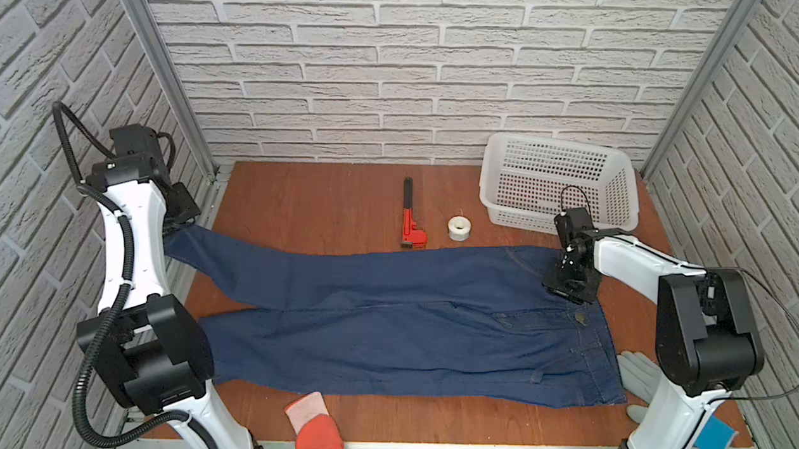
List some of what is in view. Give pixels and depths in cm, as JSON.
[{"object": "white tape roll", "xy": [460, 228], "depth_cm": 110.0}]
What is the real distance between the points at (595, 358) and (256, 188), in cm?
90.2
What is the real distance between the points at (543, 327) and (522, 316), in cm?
5.2
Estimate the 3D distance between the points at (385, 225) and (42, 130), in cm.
67.5
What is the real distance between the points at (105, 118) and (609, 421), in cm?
107.6
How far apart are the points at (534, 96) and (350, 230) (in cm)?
55.6
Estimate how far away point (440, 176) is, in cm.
124.0
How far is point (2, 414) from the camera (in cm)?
62.7
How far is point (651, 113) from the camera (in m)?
1.153
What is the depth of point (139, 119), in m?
0.948
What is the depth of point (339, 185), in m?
1.213
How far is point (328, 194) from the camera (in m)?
1.185
